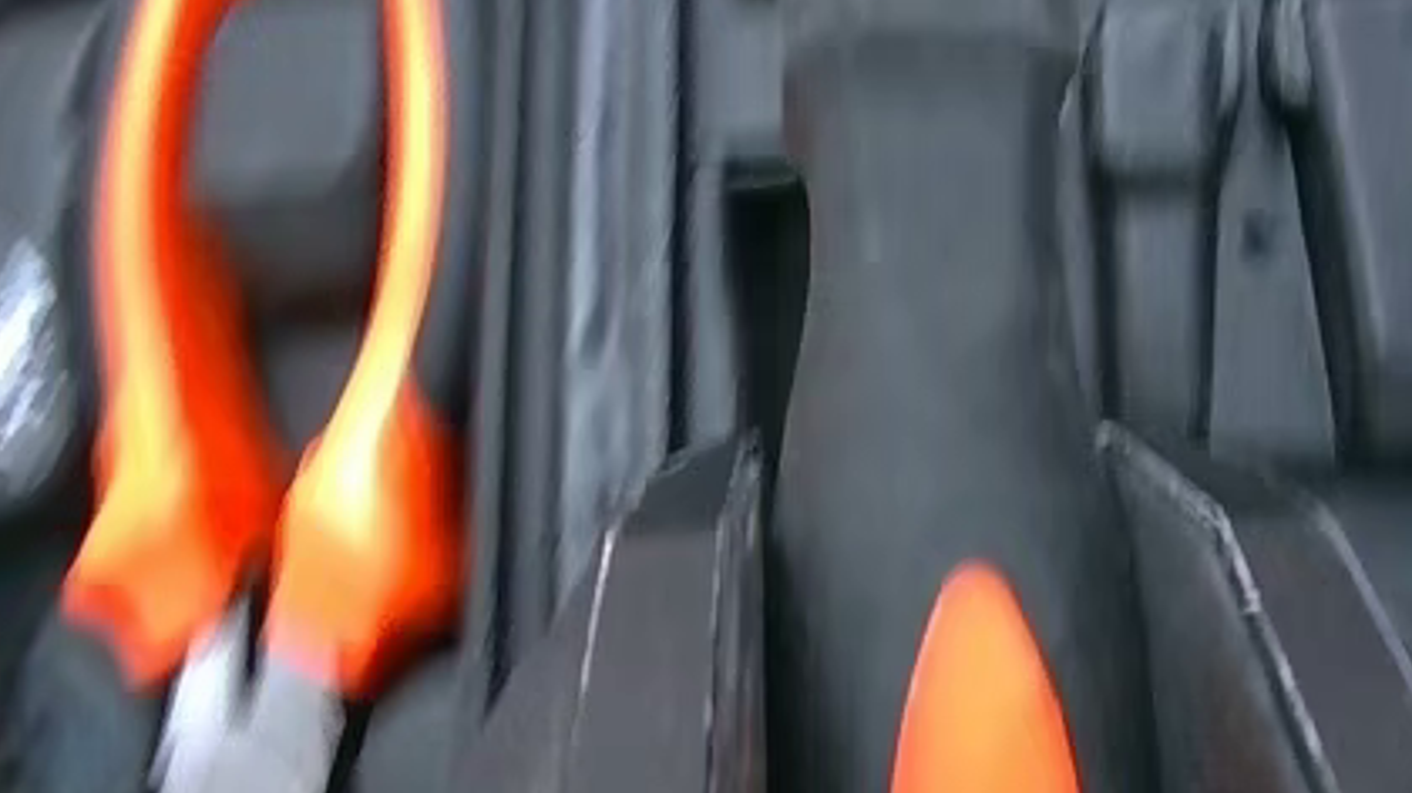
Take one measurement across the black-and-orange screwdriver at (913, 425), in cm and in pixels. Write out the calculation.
Real span ≈ 2.0 cm
Edge pixels: (783, 434), (1092, 413)
Apparent span = √((1092 − 783)² + (434 − 413)²) = 310 px
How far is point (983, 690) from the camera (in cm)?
7.4
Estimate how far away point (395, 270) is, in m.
0.121
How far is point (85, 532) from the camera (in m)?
0.123
